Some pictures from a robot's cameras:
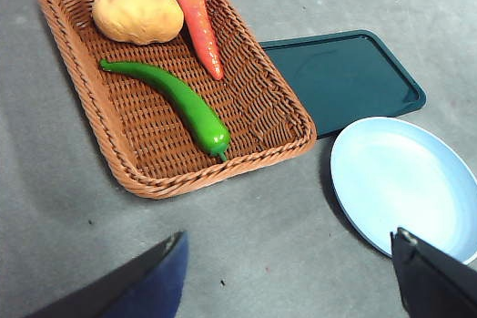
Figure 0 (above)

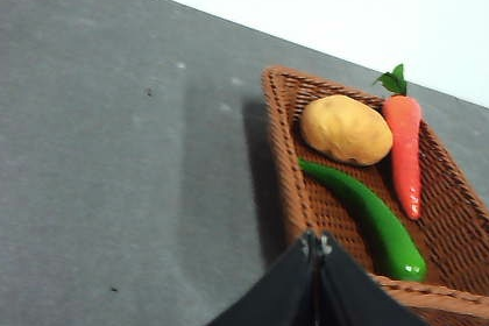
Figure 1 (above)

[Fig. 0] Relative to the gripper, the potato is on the left.
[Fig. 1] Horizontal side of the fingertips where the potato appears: right
